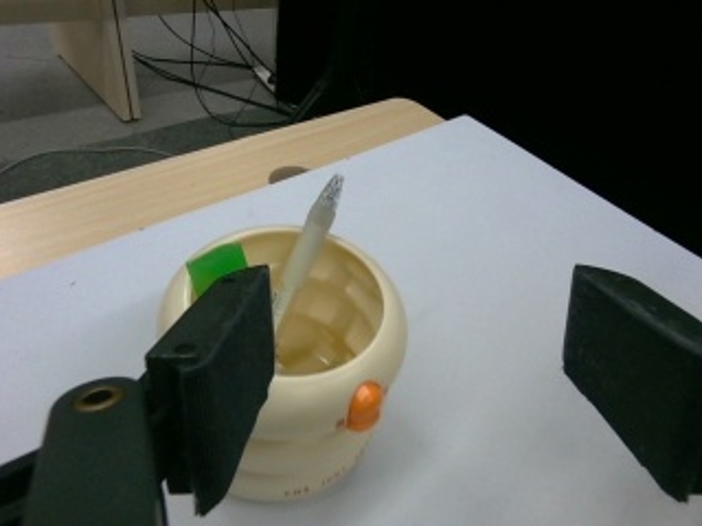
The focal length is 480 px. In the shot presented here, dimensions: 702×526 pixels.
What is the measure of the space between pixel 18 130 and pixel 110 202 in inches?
56.51

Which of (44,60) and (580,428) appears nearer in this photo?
(580,428)

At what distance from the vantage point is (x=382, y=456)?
10.08 inches

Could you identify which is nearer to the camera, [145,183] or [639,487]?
[639,487]

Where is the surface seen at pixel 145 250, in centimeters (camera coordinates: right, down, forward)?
(-13.9, -0.8, 33.4)

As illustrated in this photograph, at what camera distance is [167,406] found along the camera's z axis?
0.068 meters

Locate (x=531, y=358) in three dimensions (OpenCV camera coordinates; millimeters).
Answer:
(125, 66, 320)

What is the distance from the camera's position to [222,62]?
6.591 feet

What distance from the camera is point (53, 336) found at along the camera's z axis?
0.277m

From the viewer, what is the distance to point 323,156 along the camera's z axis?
1.596 ft

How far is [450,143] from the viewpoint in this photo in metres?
0.510

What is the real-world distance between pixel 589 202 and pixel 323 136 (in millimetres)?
285

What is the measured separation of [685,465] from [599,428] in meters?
0.254

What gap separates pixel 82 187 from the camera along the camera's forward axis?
0.399 meters

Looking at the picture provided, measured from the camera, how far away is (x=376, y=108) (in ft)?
1.908

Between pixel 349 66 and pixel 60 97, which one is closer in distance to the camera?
pixel 349 66

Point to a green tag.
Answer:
(216, 266)

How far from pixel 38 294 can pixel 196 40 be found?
2.061m
